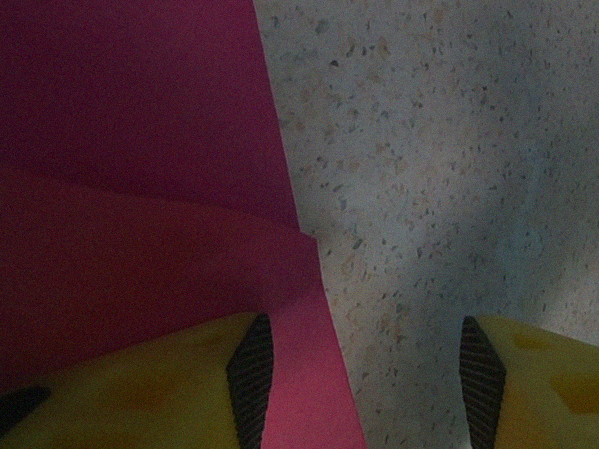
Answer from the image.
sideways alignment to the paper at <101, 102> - left by 3.7 cm
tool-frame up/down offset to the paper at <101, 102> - up by 4.7 cm
